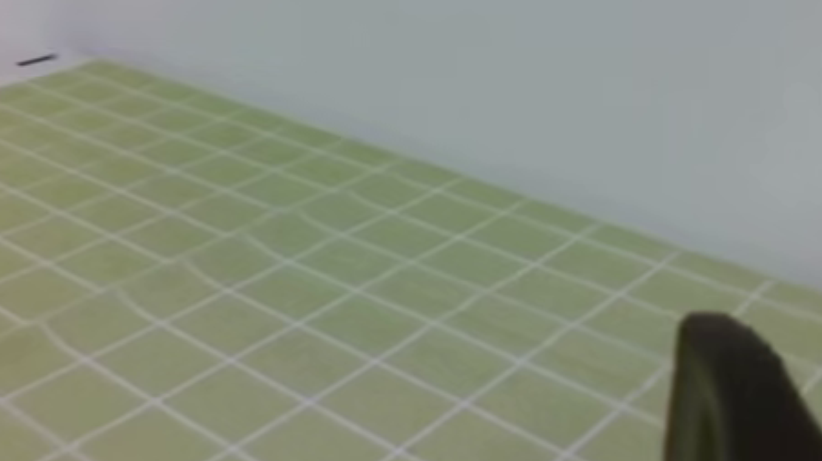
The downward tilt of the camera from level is 25 degrees.
